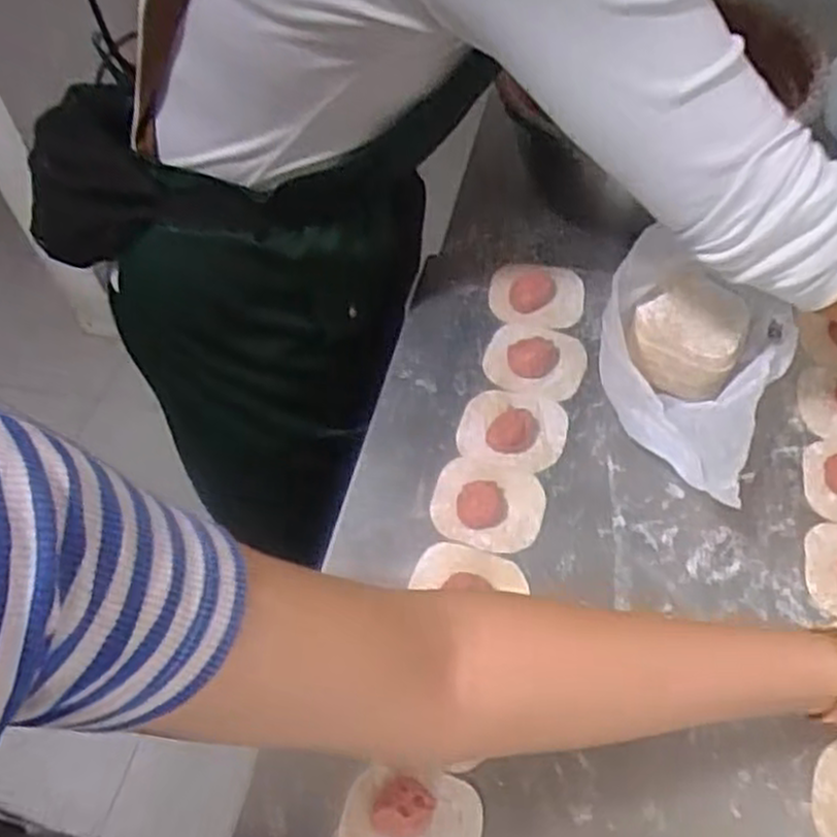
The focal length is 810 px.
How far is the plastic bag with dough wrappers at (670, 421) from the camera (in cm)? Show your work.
Edges: (615, 271), (783, 375)
Actual size ≈ 15.0 cm
Size in pixels = √((783 − 615)² + (375 − 271)²) = 198 px
Depth = focal length × actual size ÷ size in pixels = 810 × 15.0 ÷ 198 = 61.4 cm
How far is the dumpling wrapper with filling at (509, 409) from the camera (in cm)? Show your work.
Edges: (461, 417), (566, 441)
Actual size ≈ 8.7 cm
Size in pixels = √((566 − 461)² + (441 − 417)²) = 108 px
Depth = focal length × actual size ÷ size in pixels = 810 × 8.7 ÷ 108 = 65.2 cm
